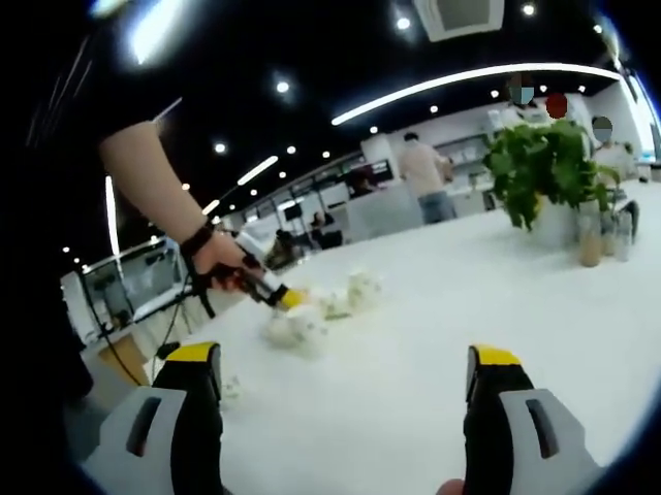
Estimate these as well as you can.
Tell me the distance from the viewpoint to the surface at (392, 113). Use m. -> Estimated at 4.192 m.
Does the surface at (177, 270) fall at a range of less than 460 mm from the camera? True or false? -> false
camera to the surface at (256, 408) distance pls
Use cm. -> Looks like 23.1 cm.
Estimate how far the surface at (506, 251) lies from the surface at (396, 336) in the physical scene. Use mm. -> Best guess: 378 mm.
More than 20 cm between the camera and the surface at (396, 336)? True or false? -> true
